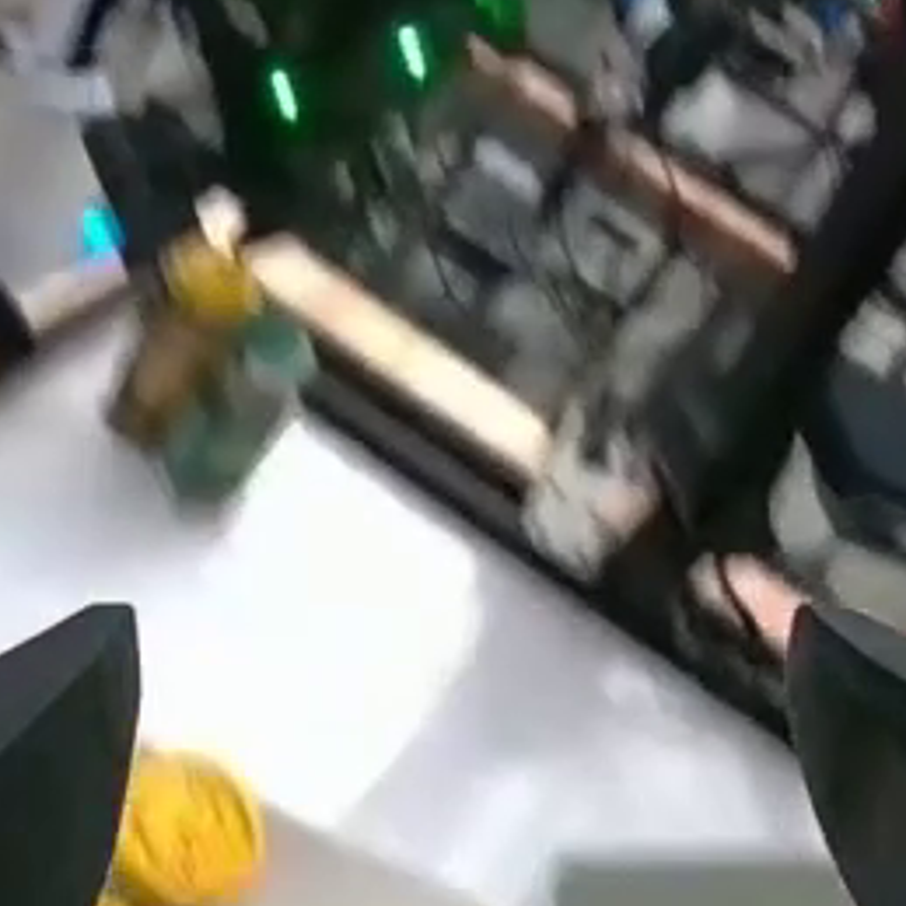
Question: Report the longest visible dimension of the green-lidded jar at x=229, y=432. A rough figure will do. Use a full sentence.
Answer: The estimated length of the green-lidded jar at x=229, y=432 is 11 cm.

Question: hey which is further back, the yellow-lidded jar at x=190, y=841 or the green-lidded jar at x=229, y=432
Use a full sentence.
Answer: Comparing the yellow-lidded jar at x=190, y=841 with the green-lidded jar at x=229, y=432, the object at greater depth is the green-lidded jar.

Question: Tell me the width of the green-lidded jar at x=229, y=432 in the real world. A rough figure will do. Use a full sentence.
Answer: The real-world width of the green-lidded jar at x=229, y=432 is close to 4 cm.

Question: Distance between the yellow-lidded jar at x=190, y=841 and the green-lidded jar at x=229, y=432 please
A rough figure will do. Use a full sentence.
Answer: The yellow-lidded jar at x=190, y=841 and the green-lidded jar at x=229, y=432 sit about 28 cm from each other.

